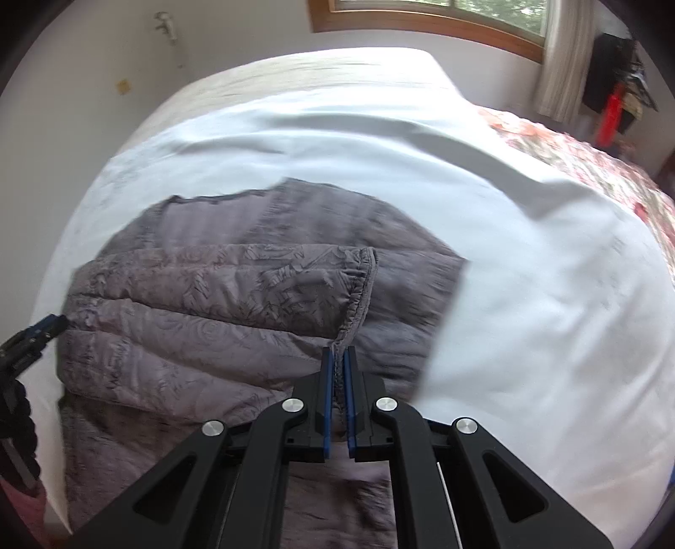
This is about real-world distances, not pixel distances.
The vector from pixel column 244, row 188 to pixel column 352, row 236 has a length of 0.15m.
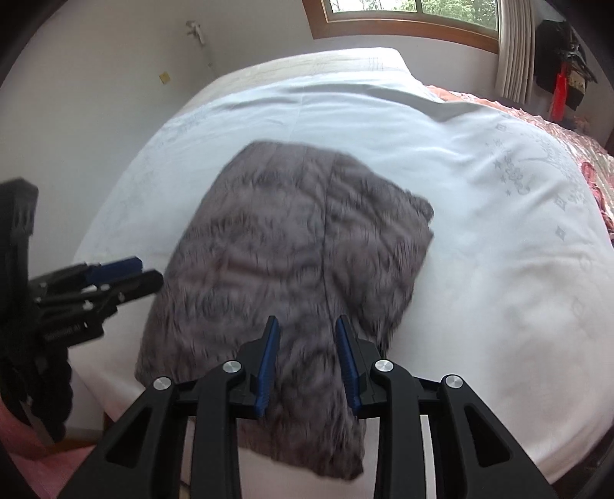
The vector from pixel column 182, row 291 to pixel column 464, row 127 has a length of 0.51m.
